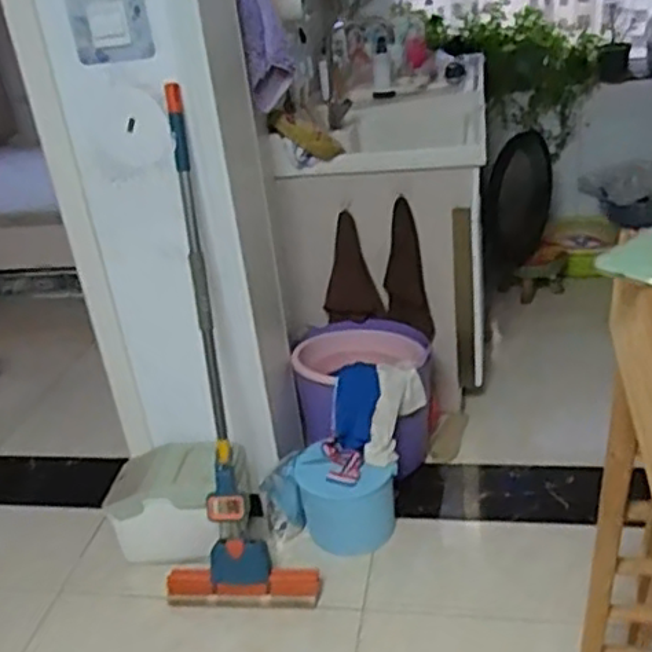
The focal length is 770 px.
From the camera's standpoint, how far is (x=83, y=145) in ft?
5.881

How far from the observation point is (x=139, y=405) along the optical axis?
2098 millimetres

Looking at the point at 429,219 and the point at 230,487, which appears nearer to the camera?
the point at 230,487

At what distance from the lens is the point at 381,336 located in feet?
7.197

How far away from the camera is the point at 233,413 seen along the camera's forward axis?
1.955m

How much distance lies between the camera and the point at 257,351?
1935 millimetres

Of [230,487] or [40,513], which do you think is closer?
[230,487]

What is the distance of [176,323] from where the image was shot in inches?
78.76

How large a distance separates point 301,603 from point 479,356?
1032 millimetres

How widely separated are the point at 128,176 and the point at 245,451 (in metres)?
0.754

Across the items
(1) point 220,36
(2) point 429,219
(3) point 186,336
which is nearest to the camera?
(1) point 220,36

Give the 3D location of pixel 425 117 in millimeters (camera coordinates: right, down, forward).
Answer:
(339, -709, 2640)

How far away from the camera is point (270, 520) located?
2.029m

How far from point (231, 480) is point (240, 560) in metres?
0.190

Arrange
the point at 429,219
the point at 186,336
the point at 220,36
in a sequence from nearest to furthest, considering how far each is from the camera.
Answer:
the point at 220,36 → the point at 186,336 → the point at 429,219

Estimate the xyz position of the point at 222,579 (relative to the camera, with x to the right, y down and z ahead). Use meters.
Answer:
(-0.251, 0.612, 1.858)

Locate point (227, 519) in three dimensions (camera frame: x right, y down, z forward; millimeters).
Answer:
(-232, 456, 1819)

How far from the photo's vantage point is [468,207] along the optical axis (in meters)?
2.232

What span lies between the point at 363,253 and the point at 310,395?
46.1 centimetres

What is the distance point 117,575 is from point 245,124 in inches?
46.36

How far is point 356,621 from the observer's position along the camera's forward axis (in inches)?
71.49

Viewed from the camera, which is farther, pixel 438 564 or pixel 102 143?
pixel 438 564

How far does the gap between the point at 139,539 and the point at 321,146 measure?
1162 millimetres
